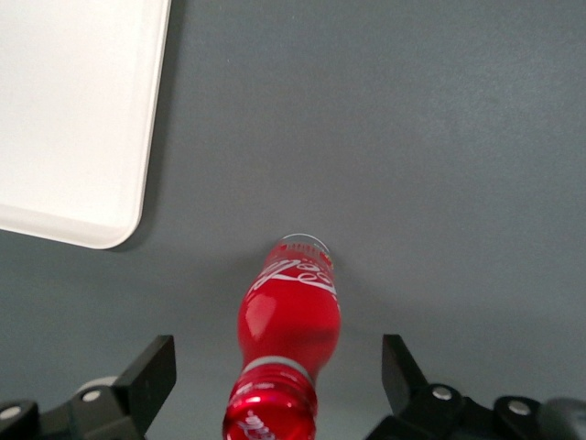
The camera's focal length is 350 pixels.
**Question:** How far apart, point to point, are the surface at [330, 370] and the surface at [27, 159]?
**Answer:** approx 29.9 cm

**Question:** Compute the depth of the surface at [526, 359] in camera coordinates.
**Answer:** I'd say 29.0 cm.

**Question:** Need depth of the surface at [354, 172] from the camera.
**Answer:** About 27.3 cm from the camera.

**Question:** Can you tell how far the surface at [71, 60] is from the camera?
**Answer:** It's about 26.6 cm away.

